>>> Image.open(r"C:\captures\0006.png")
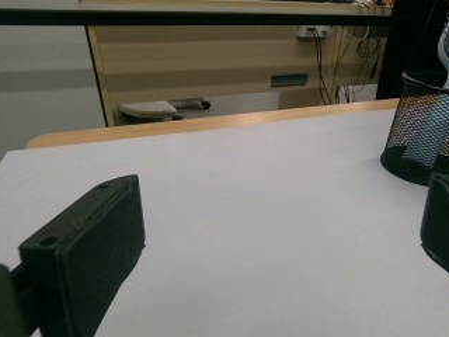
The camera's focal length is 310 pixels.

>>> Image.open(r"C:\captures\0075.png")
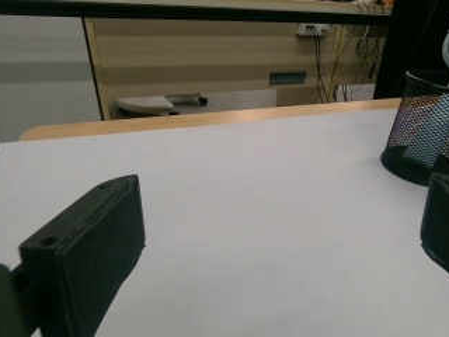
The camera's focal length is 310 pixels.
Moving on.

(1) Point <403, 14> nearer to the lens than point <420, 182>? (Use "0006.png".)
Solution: No.
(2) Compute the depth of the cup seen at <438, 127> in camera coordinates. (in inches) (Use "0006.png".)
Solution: 10.7 inches.
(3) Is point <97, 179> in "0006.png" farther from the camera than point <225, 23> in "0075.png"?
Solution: No.
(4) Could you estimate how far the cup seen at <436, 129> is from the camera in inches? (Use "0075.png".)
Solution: 10.6 inches.
